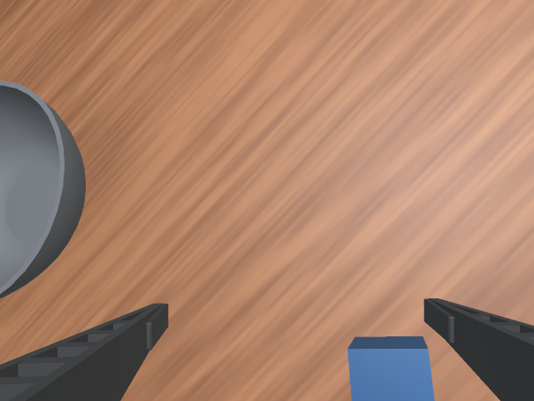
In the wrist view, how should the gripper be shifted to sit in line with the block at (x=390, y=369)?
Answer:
Right by 3.8 cm, then down by 2.6 cm
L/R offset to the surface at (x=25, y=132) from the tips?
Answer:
Left by 17.3 cm
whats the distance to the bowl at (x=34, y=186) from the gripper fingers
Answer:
21.2 cm
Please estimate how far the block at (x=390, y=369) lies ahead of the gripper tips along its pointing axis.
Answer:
0.7 cm
